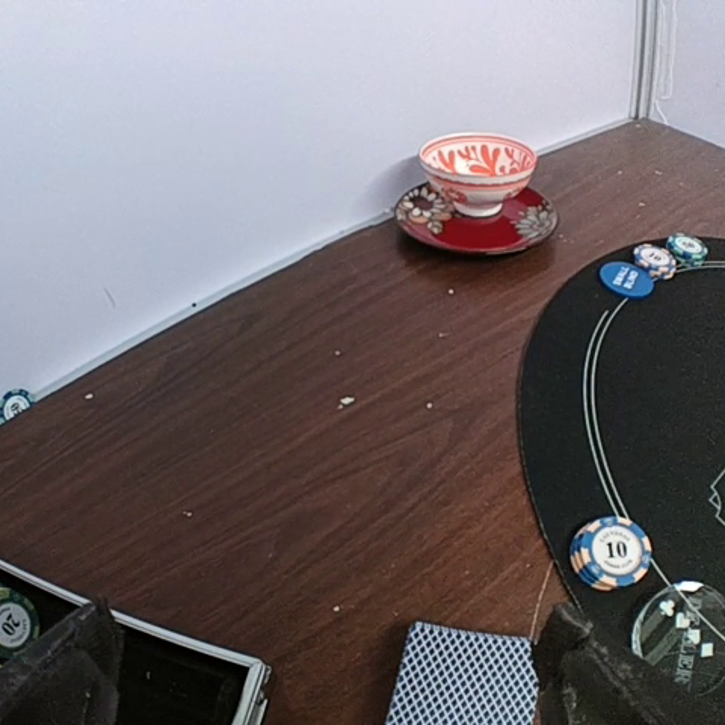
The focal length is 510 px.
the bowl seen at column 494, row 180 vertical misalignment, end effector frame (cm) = up 8
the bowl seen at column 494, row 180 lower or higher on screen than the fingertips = higher
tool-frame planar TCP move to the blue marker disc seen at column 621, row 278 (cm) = right 25; up 1
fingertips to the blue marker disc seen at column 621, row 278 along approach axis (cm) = 31
